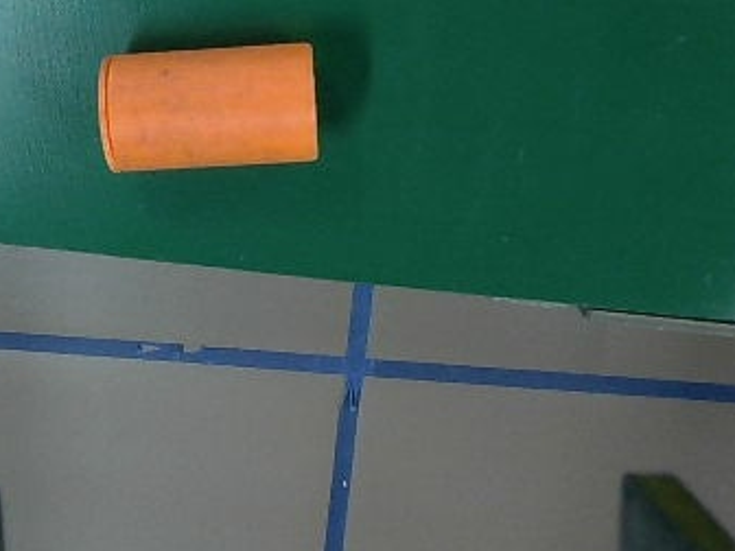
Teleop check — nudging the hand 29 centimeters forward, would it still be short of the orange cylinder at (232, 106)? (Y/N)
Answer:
N
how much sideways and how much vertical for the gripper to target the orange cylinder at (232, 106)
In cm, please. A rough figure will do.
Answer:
left 1 centimeter and up 5 centimeters
